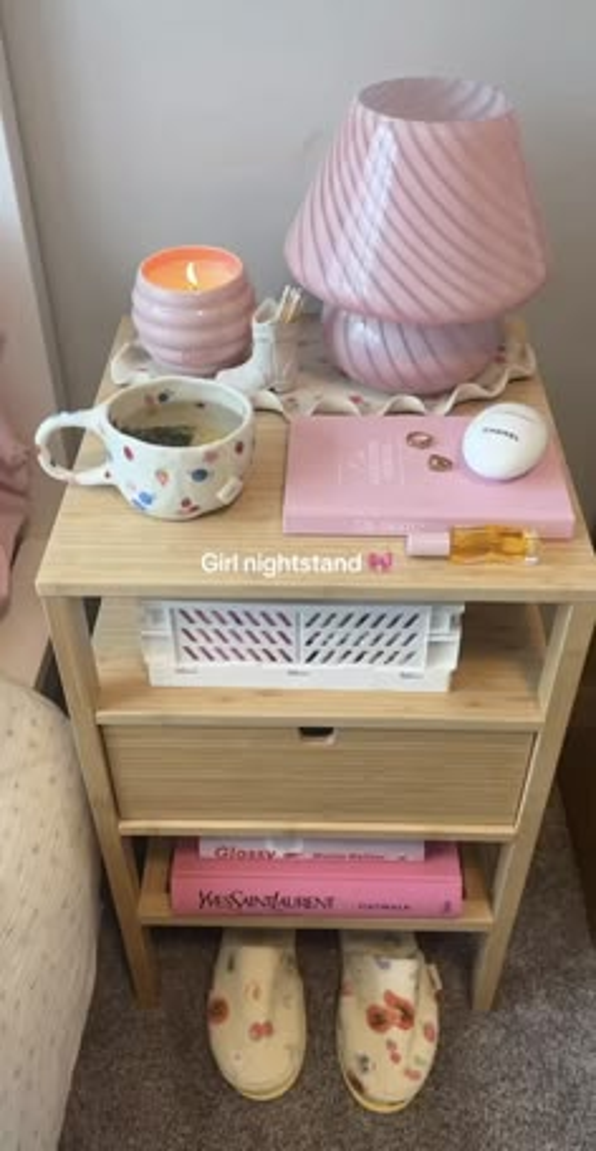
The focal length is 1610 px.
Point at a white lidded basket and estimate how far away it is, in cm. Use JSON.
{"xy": [301, 644], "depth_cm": 132.5}
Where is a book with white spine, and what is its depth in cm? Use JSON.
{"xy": [309, 846], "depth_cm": 153.2}
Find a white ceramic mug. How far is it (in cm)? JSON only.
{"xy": [160, 463], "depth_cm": 121.8}
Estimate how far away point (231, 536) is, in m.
1.25
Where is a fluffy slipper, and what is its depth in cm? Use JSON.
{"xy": [385, 1018], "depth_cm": 162.4}
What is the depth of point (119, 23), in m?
1.42
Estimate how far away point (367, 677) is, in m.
1.34
